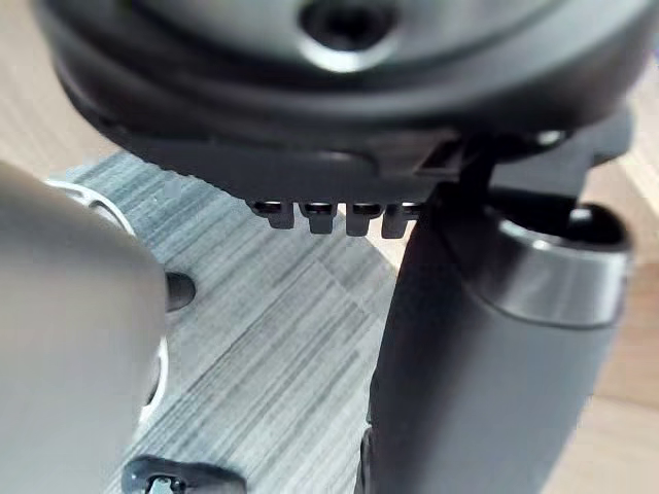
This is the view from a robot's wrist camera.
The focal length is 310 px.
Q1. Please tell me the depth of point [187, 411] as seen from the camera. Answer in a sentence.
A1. From the lens, point [187, 411] is about 20.6 in away.

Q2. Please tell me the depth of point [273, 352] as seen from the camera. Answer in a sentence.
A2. From the lens, point [273, 352] is about 22.7 in away.

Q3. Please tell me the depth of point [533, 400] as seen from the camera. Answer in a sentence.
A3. From the lens, point [533, 400] is about 1.9 in away.

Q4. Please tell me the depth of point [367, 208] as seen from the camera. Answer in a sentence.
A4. From the lens, point [367, 208] is about 4.2 in away.

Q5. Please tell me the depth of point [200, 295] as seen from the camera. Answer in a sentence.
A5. From the lens, point [200, 295] is about 21.7 in away.

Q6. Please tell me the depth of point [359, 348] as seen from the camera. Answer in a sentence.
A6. From the lens, point [359, 348] is about 24.8 in away.

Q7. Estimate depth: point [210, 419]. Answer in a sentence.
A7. In camera coordinates, point [210, 419] has a depth of 20.9 in.

